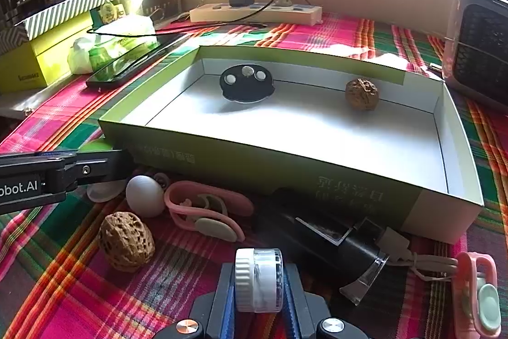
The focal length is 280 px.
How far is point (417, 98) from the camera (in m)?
0.211
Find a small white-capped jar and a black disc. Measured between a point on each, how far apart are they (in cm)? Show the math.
Small white-capped jar: at (258, 281), depth ≈ 10.3 cm
Black disc: at (246, 83), depth ≈ 22.4 cm
Offset in the image plane ≈ 13.0 cm
Depth offset = 22.4 − 10.3 = 12.1 cm
Straight-line distance = √(offset in the image plane² + depth offset²) = √(13.0² + 12.1²) = 17.8 cm
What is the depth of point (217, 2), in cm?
55.4
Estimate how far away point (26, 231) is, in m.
0.160
